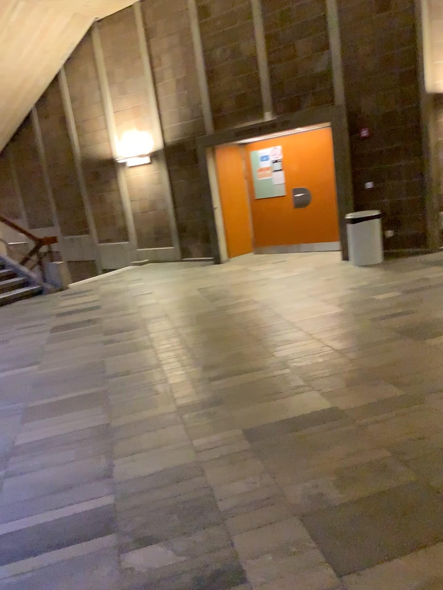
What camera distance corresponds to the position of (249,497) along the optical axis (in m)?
2.24

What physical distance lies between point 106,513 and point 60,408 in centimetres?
144

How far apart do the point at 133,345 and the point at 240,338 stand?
104 centimetres

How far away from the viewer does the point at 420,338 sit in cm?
381

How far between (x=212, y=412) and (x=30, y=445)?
115 centimetres

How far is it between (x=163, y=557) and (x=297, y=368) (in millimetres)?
1915

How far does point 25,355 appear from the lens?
4938 millimetres

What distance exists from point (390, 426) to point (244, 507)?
0.96m

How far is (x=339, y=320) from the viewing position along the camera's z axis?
15.0 ft

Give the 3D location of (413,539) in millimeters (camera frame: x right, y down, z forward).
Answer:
(728, 950, 1855)

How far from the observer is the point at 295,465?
243 centimetres

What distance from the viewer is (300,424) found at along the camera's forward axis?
2830 millimetres

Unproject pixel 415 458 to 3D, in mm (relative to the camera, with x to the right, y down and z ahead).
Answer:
(928, 811, 2336)

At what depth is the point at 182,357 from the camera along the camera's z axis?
4.19 metres

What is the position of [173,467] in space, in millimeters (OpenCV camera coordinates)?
(-249, 943, 2574)

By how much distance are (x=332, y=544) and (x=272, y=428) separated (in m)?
0.97

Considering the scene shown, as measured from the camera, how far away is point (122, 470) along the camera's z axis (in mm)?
2615

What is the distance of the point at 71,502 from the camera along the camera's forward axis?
240 cm
